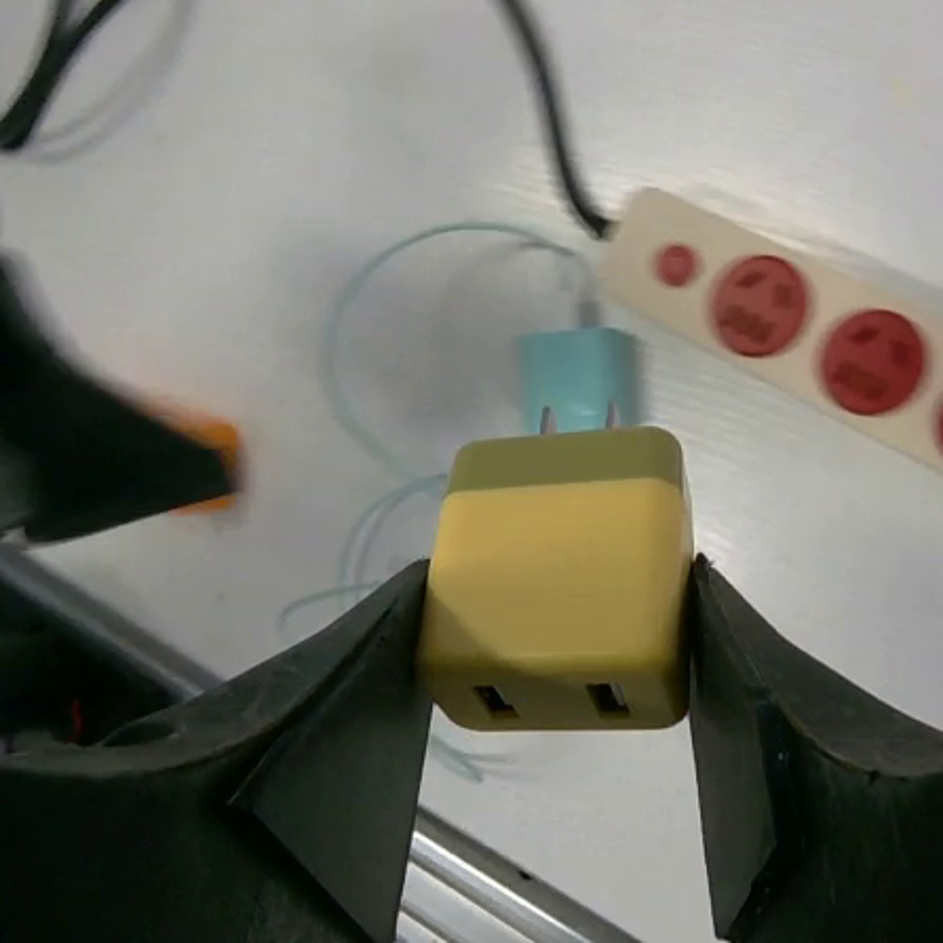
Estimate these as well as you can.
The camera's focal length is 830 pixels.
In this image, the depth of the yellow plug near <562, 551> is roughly 4.9 inches.
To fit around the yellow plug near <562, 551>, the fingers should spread 1.5 inches.
